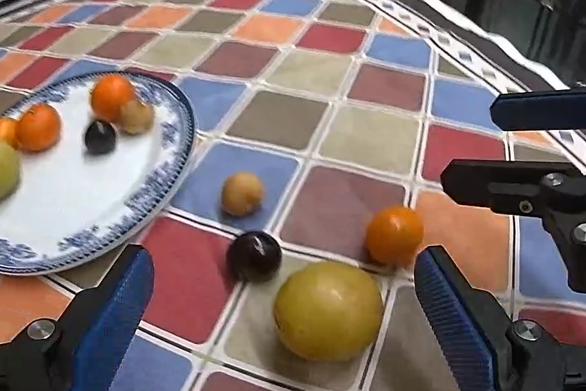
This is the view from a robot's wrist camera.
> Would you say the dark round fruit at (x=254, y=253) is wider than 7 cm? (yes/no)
No.
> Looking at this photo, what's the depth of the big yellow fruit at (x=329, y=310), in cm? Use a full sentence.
The range from the camera to the big yellow fruit at (x=329, y=310) is 15.0 cm.
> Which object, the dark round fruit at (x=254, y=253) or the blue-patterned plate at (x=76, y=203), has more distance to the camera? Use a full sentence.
Checking the dark round fruit at (x=254, y=253) against the blue-patterned plate at (x=76, y=203), the farther from the camera turns out to be the blue-patterned plate.
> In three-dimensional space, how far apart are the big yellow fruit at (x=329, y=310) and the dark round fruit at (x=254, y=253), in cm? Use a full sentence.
The distance from the big yellow fruit at (x=329, y=310) to the dark round fruit at (x=254, y=253) is 5.7 cm.
